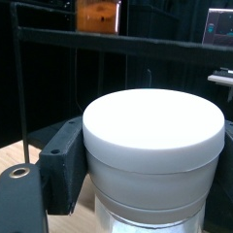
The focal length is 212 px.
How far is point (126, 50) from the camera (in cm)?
20.1
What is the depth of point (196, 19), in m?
1.872
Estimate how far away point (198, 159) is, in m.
0.068
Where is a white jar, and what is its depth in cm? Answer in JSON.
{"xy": [153, 151], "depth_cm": 6.4}
